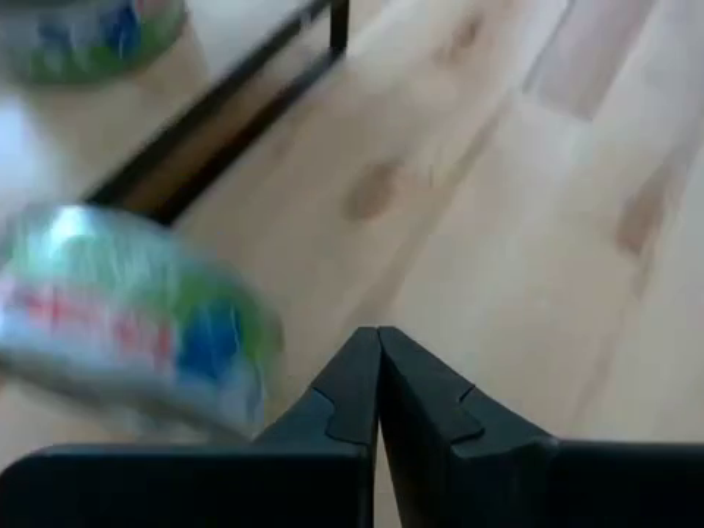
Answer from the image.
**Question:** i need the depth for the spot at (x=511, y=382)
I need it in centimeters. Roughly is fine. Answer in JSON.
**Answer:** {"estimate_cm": 17}

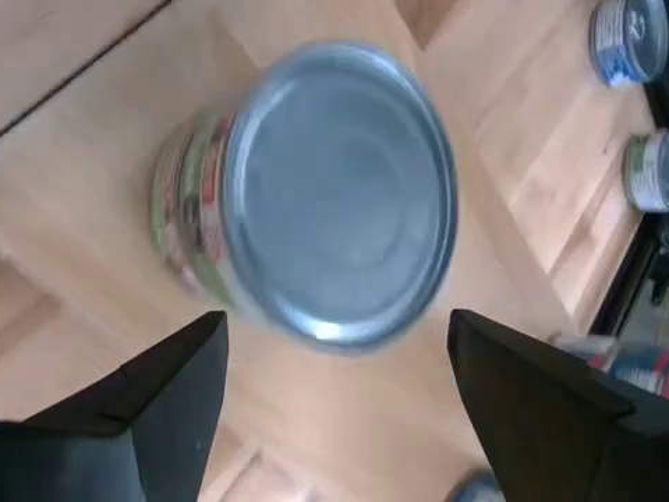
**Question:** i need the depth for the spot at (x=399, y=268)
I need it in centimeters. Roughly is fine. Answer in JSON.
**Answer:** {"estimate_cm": 14}

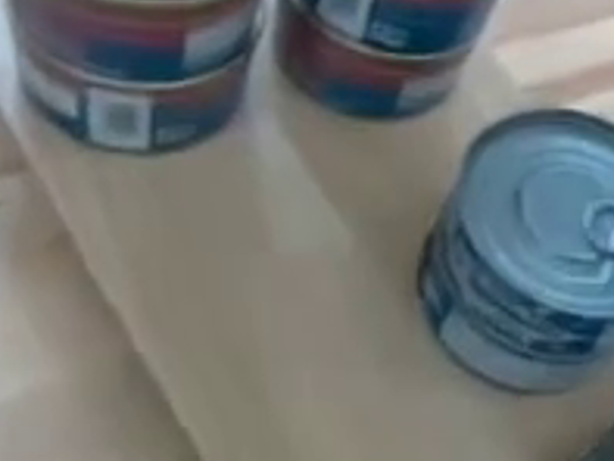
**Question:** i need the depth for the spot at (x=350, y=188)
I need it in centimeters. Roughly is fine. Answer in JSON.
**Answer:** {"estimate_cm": 41}

